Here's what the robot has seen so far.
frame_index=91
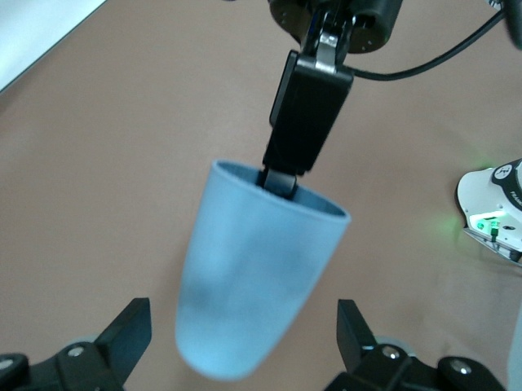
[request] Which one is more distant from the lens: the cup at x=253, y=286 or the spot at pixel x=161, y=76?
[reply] It's the spot at pixel x=161, y=76.
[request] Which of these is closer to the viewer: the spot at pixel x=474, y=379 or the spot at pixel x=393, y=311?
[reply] Closer: the spot at pixel x=474, y=379
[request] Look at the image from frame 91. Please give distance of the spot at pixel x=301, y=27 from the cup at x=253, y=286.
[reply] Roughly 217 mm in a straight line.
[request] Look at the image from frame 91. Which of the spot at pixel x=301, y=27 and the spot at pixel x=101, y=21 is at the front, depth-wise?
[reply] The spot at pixel x=301, y=27 is closest.
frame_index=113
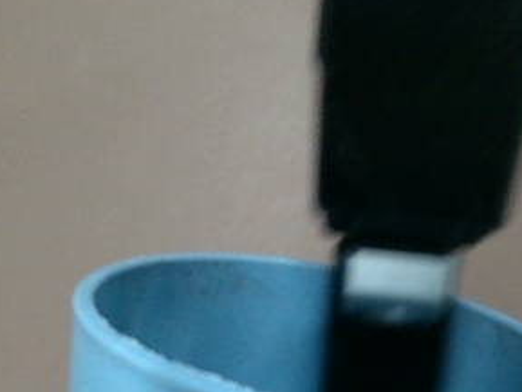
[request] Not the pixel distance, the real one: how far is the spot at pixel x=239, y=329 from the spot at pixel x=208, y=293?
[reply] Roughly 11 mm in a straight line.
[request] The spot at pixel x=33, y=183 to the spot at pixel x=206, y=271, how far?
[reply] About 515 mm, straight-line.
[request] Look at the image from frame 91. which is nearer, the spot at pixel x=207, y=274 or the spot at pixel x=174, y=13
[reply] The spot at pixel x=207, y=274 is closer to the camera.
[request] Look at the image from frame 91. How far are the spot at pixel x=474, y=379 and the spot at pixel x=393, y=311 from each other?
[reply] The distance is about 640 mm.
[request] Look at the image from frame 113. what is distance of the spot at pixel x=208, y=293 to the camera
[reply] Maybe 136 mm.
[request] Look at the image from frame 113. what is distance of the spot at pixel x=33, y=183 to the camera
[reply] About 617 mm from the camera.
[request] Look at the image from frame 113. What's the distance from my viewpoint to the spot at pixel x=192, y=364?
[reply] Estimated at 135 mm.
